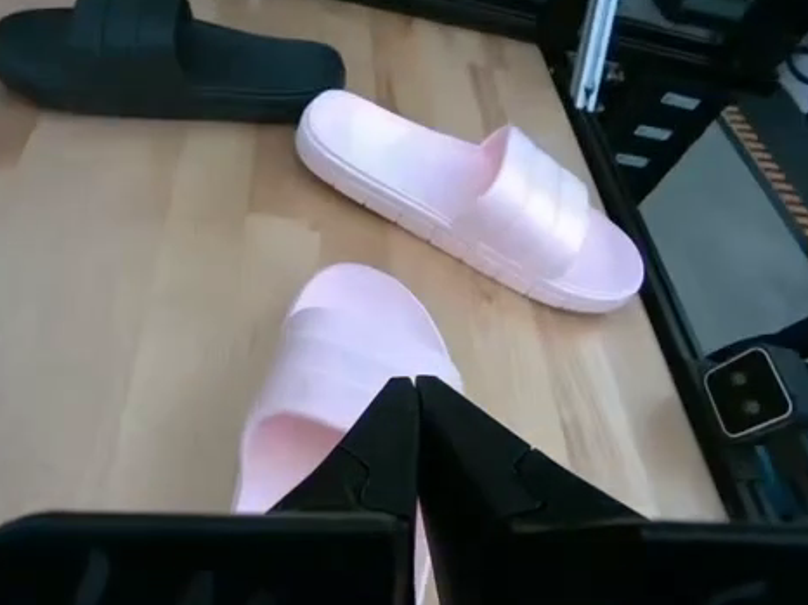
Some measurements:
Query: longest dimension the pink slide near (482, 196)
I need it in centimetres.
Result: about 24.5 cm
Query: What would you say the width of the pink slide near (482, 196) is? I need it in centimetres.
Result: about 9.0 cm
